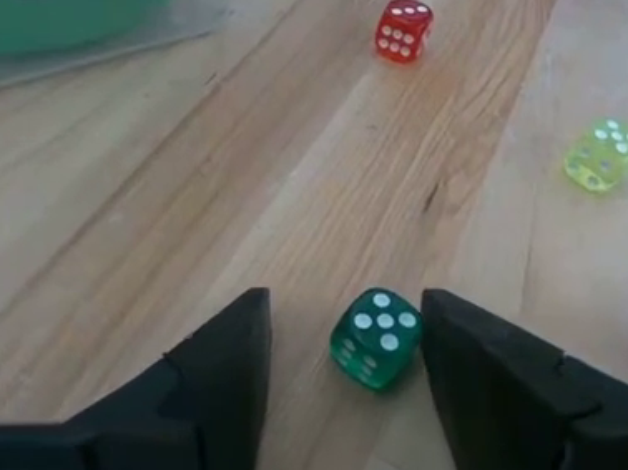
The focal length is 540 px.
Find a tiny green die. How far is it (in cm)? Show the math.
Pixel: (374, 339)
Opposite edges: (355, 377), (398, 297)
Apparent size = √((398 - 355)² + (377 - 297)²) = 91 px
Actual size ≈ 1.7 cm
Depth = focal length × actual size / apparent size = 540 × 1.7 / 91 = 10.1 cm
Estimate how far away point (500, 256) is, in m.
0.126
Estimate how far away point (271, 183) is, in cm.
13.3
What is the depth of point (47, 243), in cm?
11.7
